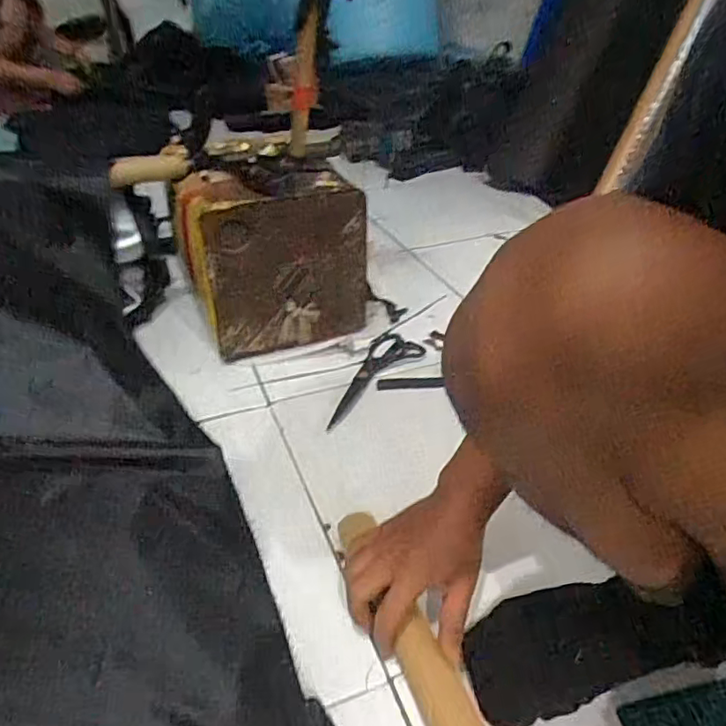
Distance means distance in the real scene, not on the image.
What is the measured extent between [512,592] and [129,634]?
34.3 cm

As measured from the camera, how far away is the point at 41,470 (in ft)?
2.028

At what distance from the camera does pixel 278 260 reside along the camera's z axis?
31.55 inches

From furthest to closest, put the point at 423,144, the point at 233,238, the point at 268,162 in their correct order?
1. the point at 423,144
2. the point at 268,162
3. the point at 233,238

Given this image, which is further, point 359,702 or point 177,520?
point 177,520

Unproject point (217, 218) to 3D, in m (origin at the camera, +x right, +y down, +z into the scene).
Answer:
(-0.186, -0.183, 0.742)

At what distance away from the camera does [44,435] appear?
0.648 m

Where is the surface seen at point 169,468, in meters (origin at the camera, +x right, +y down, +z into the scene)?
(-0.218, 0.119, 0.657)

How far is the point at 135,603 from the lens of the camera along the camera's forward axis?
1.717 feet

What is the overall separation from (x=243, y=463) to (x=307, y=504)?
10.0 cm

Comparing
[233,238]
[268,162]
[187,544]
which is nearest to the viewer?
[187,544]

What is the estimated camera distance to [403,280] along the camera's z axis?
103.6cm

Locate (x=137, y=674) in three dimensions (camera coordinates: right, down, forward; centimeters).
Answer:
(-18.4, 25.5, 47.7)

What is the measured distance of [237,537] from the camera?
0.588 metres

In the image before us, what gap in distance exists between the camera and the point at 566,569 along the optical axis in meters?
0.551

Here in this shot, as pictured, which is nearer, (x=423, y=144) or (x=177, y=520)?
(x=177, y=520)

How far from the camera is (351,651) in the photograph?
0.501 m

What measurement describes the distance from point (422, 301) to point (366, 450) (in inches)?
15.15

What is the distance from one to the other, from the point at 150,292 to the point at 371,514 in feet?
1.856

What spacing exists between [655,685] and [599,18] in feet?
3.689

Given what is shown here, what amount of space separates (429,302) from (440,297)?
0.030 m

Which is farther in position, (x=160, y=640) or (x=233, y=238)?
(x=233, y=238)

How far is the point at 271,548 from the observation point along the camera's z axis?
585 millimetres
